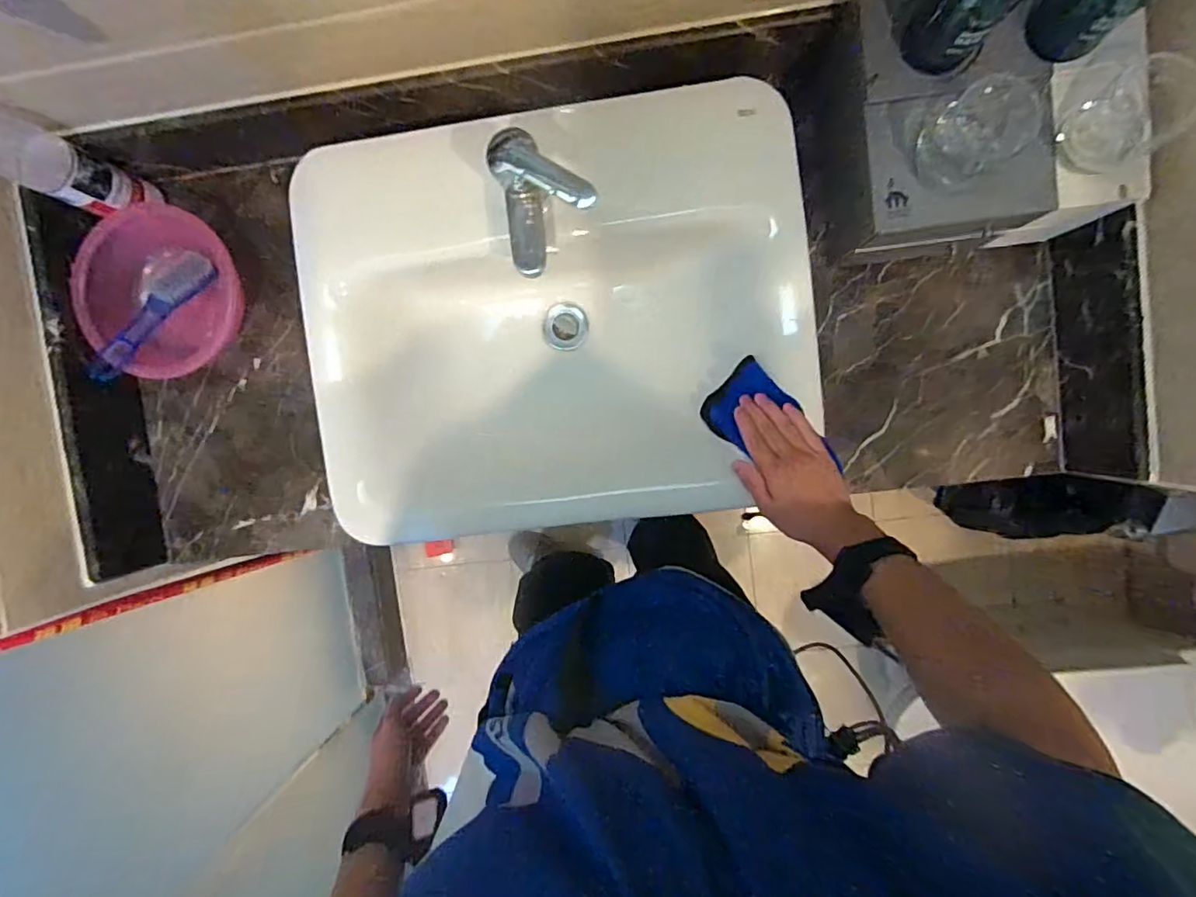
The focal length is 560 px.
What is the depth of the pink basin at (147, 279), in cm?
69.2
